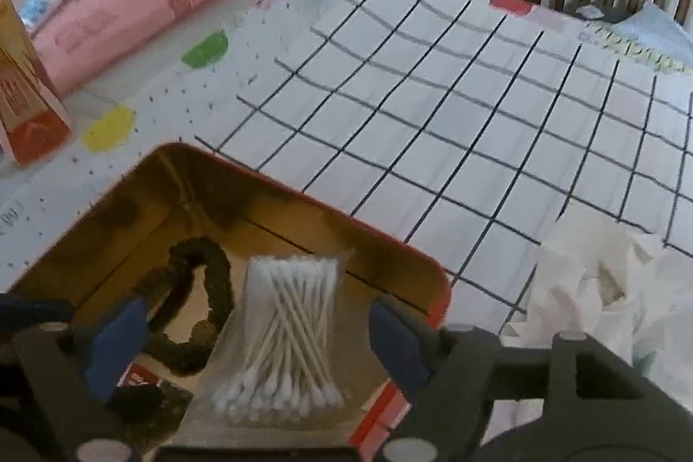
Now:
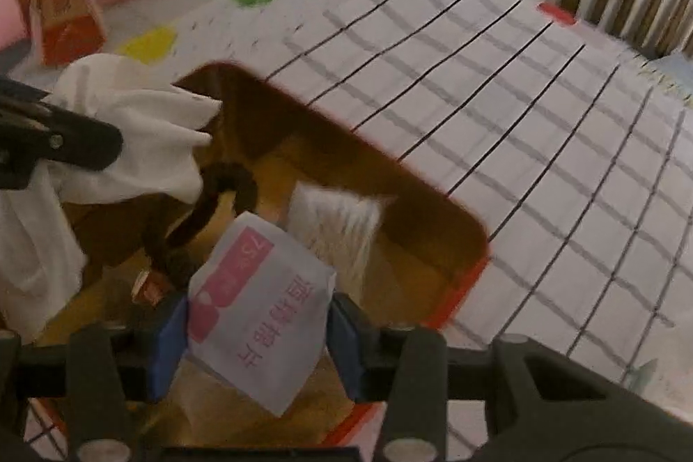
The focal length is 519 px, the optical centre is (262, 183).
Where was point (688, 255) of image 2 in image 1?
[679, 230]
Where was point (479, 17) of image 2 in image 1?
[430, 29]
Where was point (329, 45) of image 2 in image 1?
[282, 94]
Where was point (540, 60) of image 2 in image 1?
[497, 62]
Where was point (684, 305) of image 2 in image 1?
[682, 285]
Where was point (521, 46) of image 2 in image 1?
[476, 50]
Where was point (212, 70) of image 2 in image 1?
[161, 153]
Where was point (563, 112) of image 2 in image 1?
[529, 110]
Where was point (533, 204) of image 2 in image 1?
[507, 215]
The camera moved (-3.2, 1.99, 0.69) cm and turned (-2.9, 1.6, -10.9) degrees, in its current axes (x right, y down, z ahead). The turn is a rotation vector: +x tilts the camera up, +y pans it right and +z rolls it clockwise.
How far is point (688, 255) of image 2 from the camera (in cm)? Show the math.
In image 1: (679, 230)
Lens distortion: too large to triangulate
Depth by eye: about 26.2 cm
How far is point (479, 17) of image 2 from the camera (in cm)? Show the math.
In image 1: (430, 29)
Lens distortion: too large to triangulate
Depth by eye: about 42.3 cm
